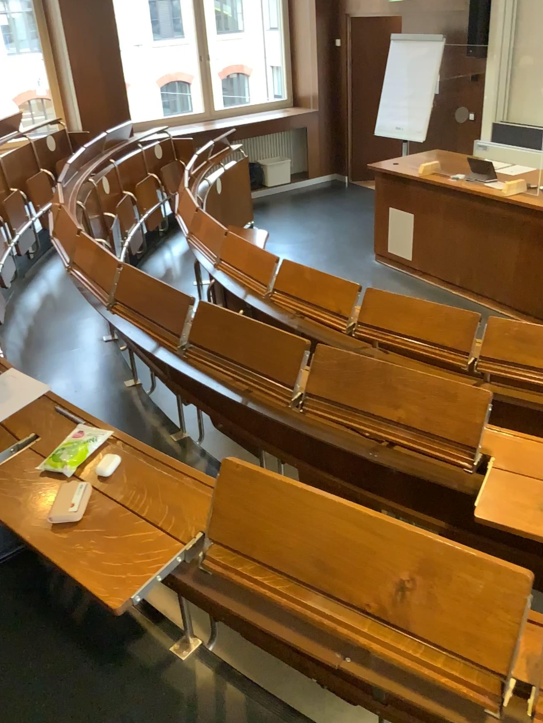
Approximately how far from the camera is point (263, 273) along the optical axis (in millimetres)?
3438

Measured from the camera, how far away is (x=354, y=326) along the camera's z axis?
2.94 m

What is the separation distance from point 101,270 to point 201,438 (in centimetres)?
97

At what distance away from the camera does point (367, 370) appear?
1965mm

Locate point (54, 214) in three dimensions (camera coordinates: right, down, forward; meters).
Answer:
(-1.31, -0.89, 4.02)

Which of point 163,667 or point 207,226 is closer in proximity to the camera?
point 163,667

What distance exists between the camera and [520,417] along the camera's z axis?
84.7 inches

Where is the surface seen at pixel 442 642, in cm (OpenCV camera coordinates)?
(26, 43, 104)

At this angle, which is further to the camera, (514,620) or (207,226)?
(207,226)

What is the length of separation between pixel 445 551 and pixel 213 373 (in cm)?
151

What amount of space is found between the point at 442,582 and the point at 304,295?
2236 millimetres

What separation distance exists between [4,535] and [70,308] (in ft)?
8.63

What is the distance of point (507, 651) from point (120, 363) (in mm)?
3331

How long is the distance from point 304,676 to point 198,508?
0.80 m

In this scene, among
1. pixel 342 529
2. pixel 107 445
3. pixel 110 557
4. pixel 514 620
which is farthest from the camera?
pixel 107 445

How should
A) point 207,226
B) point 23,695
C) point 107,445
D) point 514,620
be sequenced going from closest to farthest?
point 514,620
point 107,445
point 23,695
point 207,226

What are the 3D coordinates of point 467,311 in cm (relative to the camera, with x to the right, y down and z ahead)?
(79, -20, 267)

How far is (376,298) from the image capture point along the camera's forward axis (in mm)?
2844

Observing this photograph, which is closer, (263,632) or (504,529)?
(263,632)

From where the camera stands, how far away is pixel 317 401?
2.08 meters

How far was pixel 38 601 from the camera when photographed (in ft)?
7.18

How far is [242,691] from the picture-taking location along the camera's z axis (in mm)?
1864

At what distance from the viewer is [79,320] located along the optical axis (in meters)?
4.64
